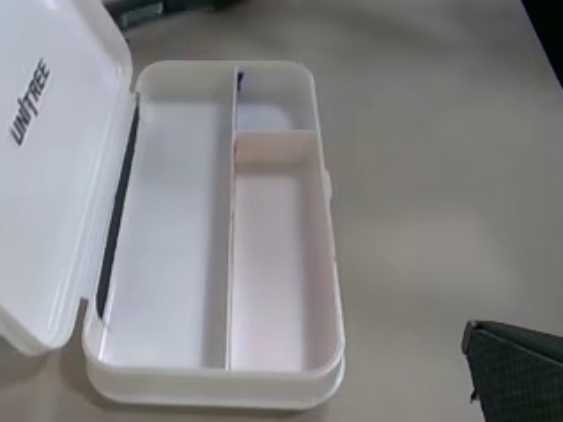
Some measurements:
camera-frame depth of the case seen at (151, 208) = 290 millimetres
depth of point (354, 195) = 305 millimetres
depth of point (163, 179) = 303 millimetres
